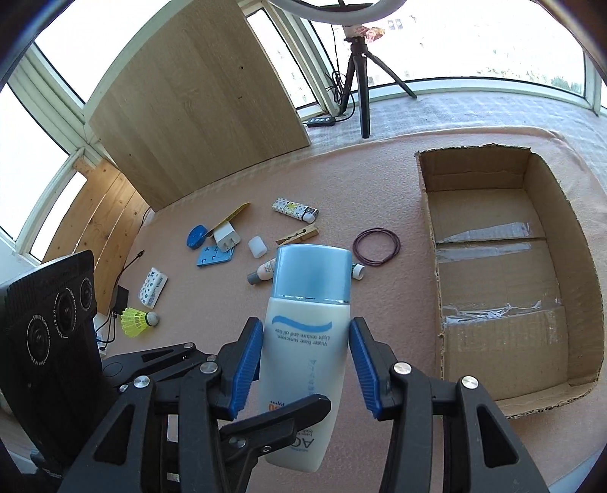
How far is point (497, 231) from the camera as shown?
191 millimetres

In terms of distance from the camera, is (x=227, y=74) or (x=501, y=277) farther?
(x=227, y=74)

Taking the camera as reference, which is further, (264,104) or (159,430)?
(264,104)

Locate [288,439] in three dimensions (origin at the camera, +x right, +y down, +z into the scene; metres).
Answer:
(-0.007, 0.073, 0.077)

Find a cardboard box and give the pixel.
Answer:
[546, 212]

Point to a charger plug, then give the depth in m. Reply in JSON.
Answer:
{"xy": [227, 238], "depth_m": 0.345}

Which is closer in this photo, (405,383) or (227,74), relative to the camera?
(405,383)

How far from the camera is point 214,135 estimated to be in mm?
420

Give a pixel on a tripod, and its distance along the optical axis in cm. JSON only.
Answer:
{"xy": [360, 72], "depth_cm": 29.1}

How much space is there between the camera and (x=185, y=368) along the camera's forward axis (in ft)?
0.381

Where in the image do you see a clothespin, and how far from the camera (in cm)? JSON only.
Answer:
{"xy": [298, 235], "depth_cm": 29.9}

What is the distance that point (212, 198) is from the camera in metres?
0.483

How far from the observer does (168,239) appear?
494 mm

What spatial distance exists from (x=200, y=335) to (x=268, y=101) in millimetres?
414

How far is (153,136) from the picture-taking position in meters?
0.420

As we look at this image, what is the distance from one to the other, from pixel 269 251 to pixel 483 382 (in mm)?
301

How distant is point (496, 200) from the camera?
205 mm

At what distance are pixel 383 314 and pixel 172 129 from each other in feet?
1.814

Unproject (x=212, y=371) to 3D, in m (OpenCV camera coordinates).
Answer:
(-0.033, 0.039, 0.073)

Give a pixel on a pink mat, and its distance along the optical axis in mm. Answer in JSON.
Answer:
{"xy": [341, 182], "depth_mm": 330}

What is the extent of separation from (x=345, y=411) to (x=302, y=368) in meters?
0.129

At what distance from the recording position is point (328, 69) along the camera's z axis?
0.352 m

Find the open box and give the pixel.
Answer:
(561, 242)
